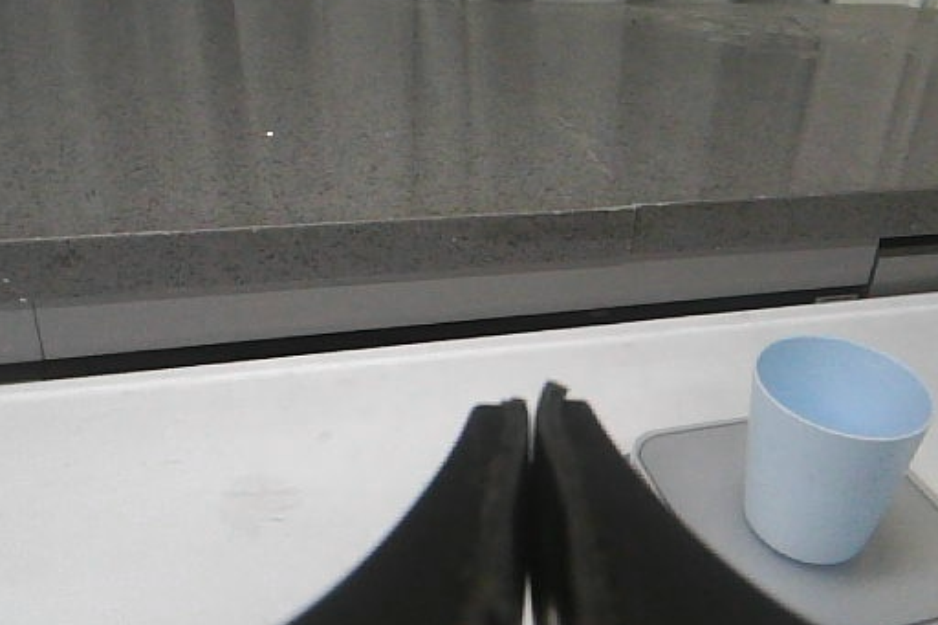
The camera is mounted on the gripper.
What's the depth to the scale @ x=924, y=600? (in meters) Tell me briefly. In camera coordinates, the scale @ x=924, y=600 has a depth of 0.391m.
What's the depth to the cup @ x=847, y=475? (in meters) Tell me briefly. In camera coordinates, the cup @ x=847, y=475 has a depth of 0.364m.
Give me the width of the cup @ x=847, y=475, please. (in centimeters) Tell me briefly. The cup @ x=847, y=475 measures 6.5cm across.
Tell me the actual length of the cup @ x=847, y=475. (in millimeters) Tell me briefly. The maximum extent of the cup @ x=847, y=475 is roughly 99mm.
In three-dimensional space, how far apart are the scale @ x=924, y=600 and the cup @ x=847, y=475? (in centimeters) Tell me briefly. The Euclidean distance from the scale @ x=924, y=600 to the cup @ x=847, y=475 measures 7.8cm.
